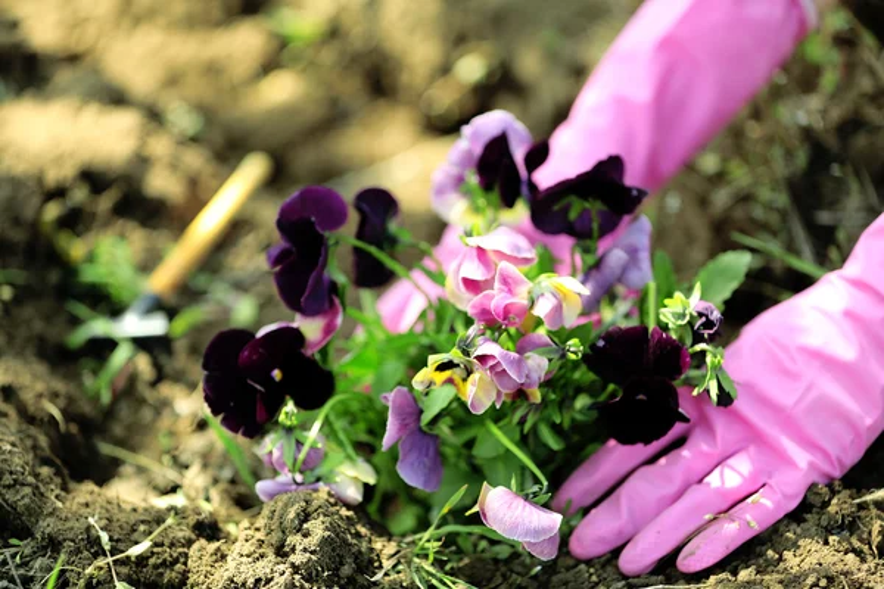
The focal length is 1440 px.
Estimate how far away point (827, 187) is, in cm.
86.6
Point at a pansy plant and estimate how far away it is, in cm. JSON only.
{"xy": [473, 345], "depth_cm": 61.6}
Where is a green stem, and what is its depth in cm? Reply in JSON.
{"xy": [385, 261], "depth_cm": 68.4}
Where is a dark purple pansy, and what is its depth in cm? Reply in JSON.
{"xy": [261, 377], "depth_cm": 65.4}
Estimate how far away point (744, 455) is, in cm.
67.1
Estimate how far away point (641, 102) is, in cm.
79.6
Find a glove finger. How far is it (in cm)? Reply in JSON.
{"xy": [641, 499], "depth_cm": 67.5}
